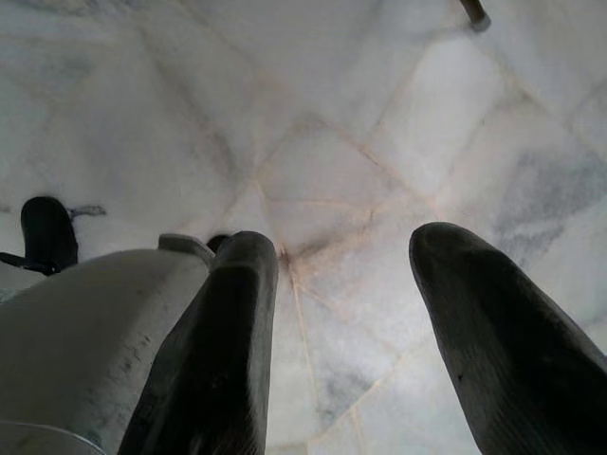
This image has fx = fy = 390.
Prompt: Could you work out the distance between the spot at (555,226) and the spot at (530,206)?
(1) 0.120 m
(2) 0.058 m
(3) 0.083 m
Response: 2

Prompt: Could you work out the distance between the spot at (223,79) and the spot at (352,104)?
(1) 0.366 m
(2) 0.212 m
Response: 2

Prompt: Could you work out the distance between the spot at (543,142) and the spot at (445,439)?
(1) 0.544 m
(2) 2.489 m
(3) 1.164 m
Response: 1

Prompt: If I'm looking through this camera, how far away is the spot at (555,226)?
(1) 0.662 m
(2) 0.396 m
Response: 1

